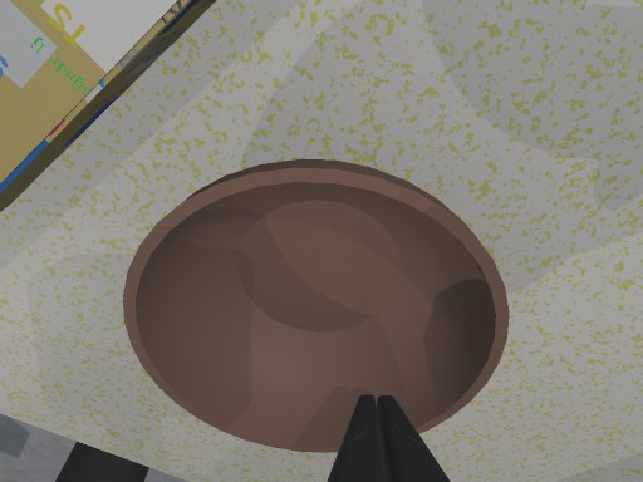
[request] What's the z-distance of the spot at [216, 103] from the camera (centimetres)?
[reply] about 11.5 centimetres
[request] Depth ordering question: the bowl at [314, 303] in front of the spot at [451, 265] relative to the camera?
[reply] no
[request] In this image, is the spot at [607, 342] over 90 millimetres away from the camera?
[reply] yes
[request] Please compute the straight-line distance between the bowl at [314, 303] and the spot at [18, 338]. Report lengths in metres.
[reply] about 0.109 metres
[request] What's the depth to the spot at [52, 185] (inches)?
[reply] about 5.1 inches
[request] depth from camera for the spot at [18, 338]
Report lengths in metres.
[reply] about 0.165 metres
